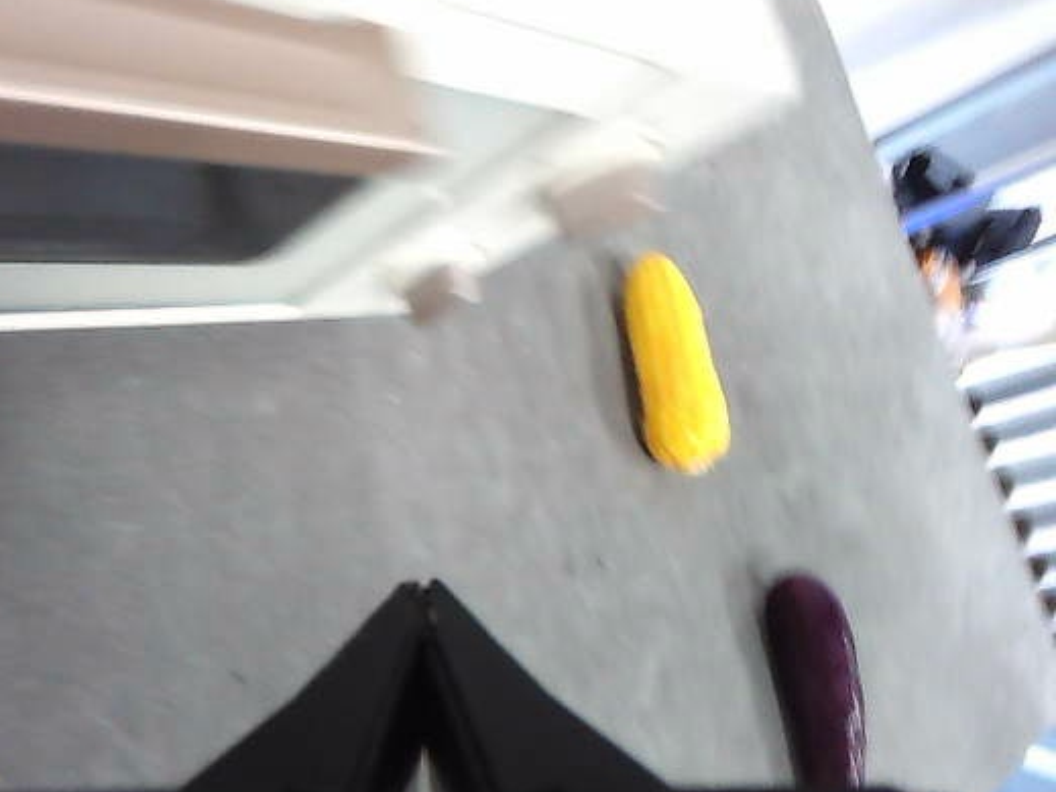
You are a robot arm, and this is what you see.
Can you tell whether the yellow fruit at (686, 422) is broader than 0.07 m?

No

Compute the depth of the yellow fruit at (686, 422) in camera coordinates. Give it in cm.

About 49.9 cm

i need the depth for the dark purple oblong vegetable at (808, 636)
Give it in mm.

About 523 mm

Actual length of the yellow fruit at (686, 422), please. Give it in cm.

About 13.0 cm

